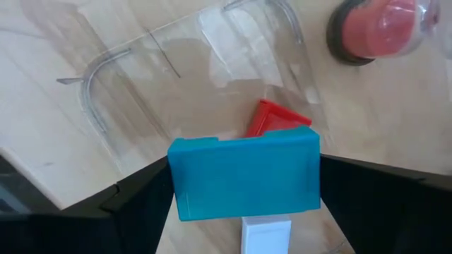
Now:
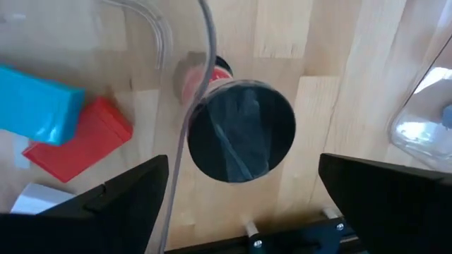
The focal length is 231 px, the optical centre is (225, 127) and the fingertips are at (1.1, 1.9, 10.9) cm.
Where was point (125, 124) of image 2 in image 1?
[311, 121]
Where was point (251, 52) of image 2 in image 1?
out of view
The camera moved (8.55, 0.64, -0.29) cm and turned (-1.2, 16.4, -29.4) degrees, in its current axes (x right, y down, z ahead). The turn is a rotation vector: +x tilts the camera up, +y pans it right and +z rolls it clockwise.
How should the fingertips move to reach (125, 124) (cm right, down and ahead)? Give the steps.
In image 1: (311, 121)
Lens distortion: small
Without the rotation = (311, 121) rotated by (1.2, -16.4, 29.4) degrees = (238, 141)
Parallax in x = 238 - 125 = 113 px
Pixels from centre = 238 - 225 = 13 px
Depth = (focal length * move right - pixels from centre * move ahead) / parallax = (231 * 8.55 - 13 * (-0.29)) / 113 = (1975.05 - (-3.77)) / 113 = 1978.82 / 113 = 17.5 cm
Right of the camera = (x - centre x) * depth / focal length = (125 - 225) * 17.5 / 231 = -7.6 cm
Down from the camera = (y - centre y) * depth / focal length = (124 - 127) * 17.5 / 231 = -0.2 cm
From the fingertips = (right, down, depth) - fingertips = (-7.6, -0.2, 17.5) - (1.1, 1.9, 10.9) = (-8.7, -2.1, 6.6) cm
Between the fingers? no
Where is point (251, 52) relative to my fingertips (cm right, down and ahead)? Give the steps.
In image 1: out of view, so can't triangulate
Estimated depth ≈ 18.4 cm
Right of the camera = (x - centre x) * depth / focal length = (251 - 225) * 18.4 / 231 = 2.1 cm
Down from the camera = (y - centre y) * depth / focal length = (52 - 127) * 18.4 / 231 = -6.0 cm
From the fingertips = (right, down, depth) - fingertips = (2.1, -6.0, 18.4) - (1.1, 1.9, 10.9) = (1.0, -7.9, 7.5) cm
Between the fingers? no
